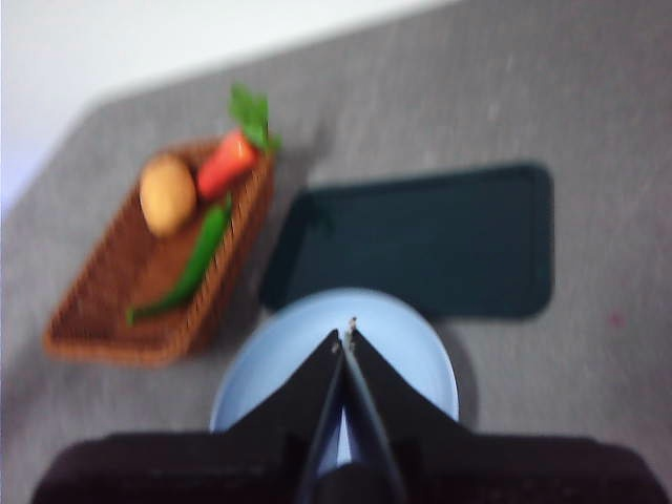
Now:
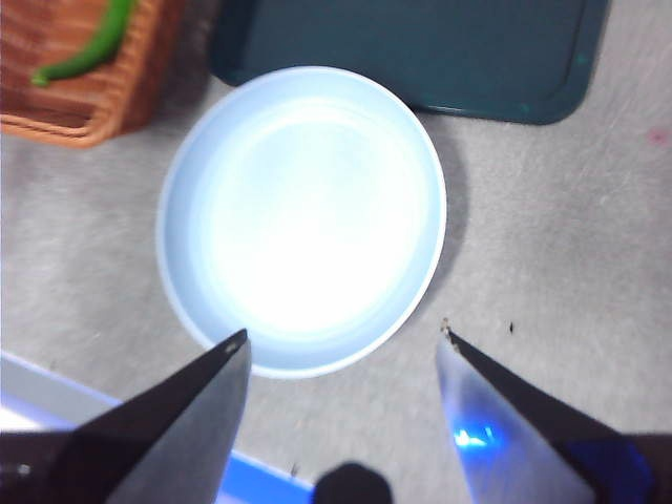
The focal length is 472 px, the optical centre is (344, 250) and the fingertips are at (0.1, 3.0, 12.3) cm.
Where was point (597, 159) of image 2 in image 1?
[573, 340]
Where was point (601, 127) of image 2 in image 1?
[569, 317]
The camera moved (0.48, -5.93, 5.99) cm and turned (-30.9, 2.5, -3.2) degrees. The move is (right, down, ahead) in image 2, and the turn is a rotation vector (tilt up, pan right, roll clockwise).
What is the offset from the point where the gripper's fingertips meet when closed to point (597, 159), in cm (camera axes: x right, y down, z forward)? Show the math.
In image 1: (573, 340)
Lens distortion: small
Without the rotation = (573, 340) rotated by (30.9, -2.5, 3.2) degrees = (558, 91)
Shift in y = 91 − 159 = -68 px
Pixels from centre = 91 − 250 = -159 px
Depth = (focal length × move down − pixels from centre × move ahead) / shift = (472 × (-5.93) − (-159) × 5.99) / (-68) = (-2798.96 − (-952.41)) / (-68) = -1846.55 / (-68) = 27.2 cm
Right of the camera = (x − centre x) × depth / focal length = (597 − 344) × 27.2 / 472 = 14.6 cm
Down from the camera = (y − centre y) × depth / focal length = (159 − 250) × 27.2 / 472 = -5.2 cm
Offset = (right, down, depth) − fingertips = (14.6, -5.2, 27.2) − (0.1, 3.0, 12.3) = (14.5, -8.2, 14.9) cm
Would the fingertips close on that exact spot? no
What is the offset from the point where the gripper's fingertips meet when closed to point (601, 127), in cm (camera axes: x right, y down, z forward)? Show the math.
In image 1: (569, 317)
Lens distortion: small
Without the rotation = (569, 317) rotated by (30.9, -2.5, 3.2) degrees = (561, 66)
Shift in y = 66 − 127 = -61 px
Pixels from centre = 66 − 250 = -184 px
Depth = (focal length × move down − pixels from centre × move ahead) / shift = (472 × (-5.93) − (-184) × 5.99) / (-61) = (-2798.96 − (-1102.16)) / (-61) = -1696.8 / (-61) = 27.8 cm
Right of the camera ≈ 14.9 cm
Down from the camera ≈ -7.2 cm
Offset = (right, down, depth) − fingertips = (14.9, -7.2, 27.8) − (0.1, 3.0, 12.3) = (14.8, -10.2, 15.5) cm
Would the fingertips close on that exact spot? no
